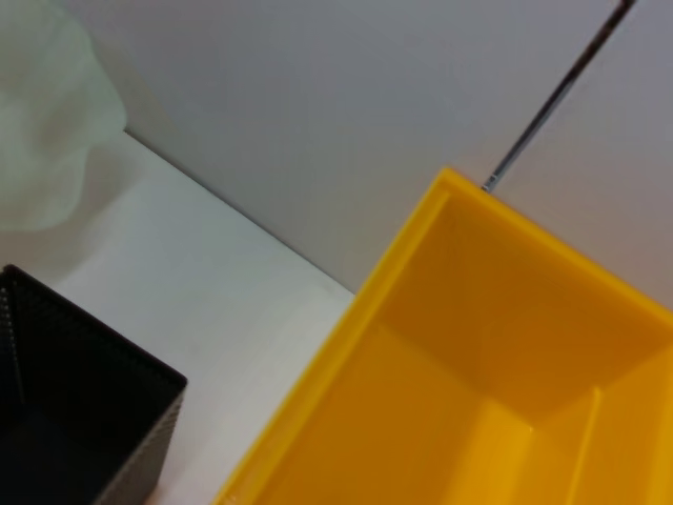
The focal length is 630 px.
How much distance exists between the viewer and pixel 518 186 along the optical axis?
0.914 ft

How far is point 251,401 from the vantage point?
1.068 feet

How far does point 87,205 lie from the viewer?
14.27 inches

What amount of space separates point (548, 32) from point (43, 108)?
276 mm

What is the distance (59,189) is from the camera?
321 millimetres

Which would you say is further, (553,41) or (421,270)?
(421,270)

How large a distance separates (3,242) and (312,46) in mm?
188

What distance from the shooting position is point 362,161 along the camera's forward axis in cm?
31.9

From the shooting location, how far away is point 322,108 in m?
0.316

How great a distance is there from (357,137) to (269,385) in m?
0.136

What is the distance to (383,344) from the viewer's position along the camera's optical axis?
367mm

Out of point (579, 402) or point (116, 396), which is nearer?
point (116, 396)

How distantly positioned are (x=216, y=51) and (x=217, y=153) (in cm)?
6.5

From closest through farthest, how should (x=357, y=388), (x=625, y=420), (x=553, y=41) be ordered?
(x=553, y=41)
(x=625, y=420)
(x=357, y=388)

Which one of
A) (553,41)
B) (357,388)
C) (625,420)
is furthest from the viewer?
(357,388)

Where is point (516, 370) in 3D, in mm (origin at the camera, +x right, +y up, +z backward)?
(93, -63, -344)

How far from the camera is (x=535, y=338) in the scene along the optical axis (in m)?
0.323

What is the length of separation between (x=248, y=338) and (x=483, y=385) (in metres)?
0.136

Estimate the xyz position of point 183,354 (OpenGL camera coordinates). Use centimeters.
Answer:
(-8.2, -5.2, -32.9)

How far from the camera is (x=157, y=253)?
360 millimetres

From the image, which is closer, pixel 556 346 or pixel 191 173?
pixel 556 346

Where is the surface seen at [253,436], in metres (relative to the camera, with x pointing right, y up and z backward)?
(-0.044, -0.090, -0.315)

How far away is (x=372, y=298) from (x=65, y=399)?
0.134 meters
